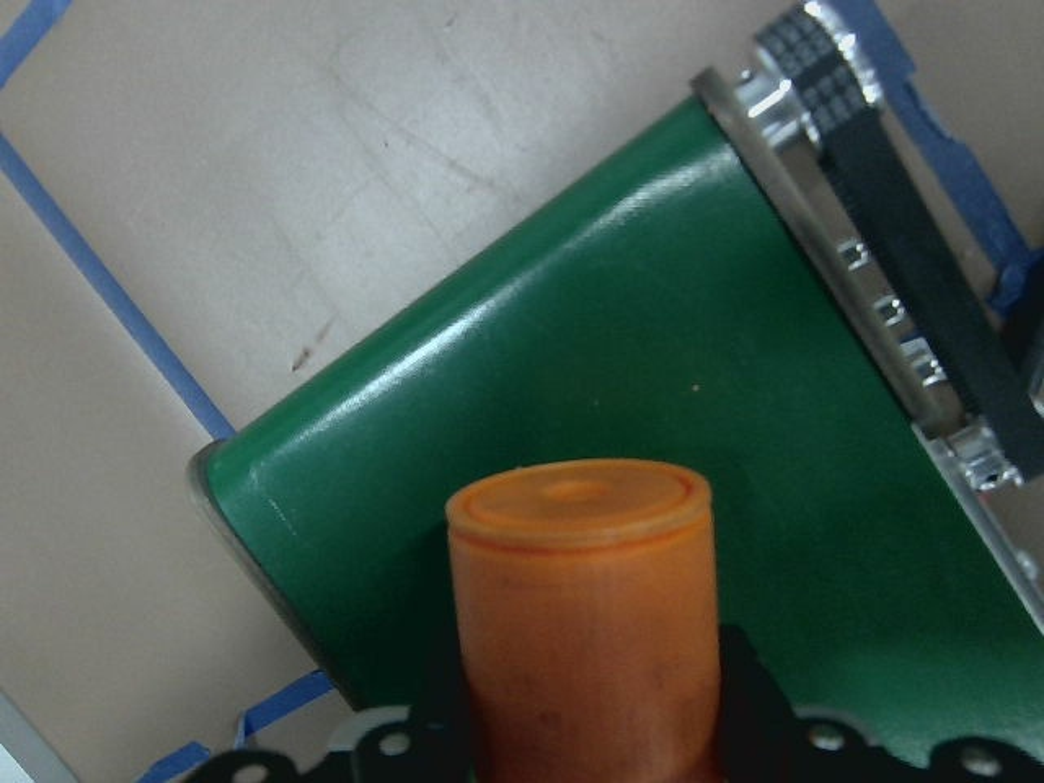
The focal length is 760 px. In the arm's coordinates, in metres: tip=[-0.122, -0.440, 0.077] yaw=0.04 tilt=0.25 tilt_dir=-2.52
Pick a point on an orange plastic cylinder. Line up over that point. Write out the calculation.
Orange plastic cylinder: at (581, 558)
Spot straight below the gripper: (585, 665)
Error right in the image ≈ 0.004 m
Error up in the image ≈ 0.040 m
Image right, in the arm's axes = (cos(yaw), sin(yaw)) = (cos(0.04), sin(0.04)) = (0.999, 0.040)
Image up, in the arm's axes = (-sin(yaw), cos(yaw)) = (-0.040, 0.999)
Move = error right × image right + error up × image up = 0.004 × (0.999, 0.040) + 0.040 × (-0.040, 0.999) = (0.002, 0.040) m
Target = tip + move = (-0.122, -0.440) + (0.002, 0.040) = (-0.120, -0.400) m
Distance to move = √(0.002² + 0.040²) = 0.040 m
Already lined up (within 0.02 m)? 0.040 ≥ 0.02, so no
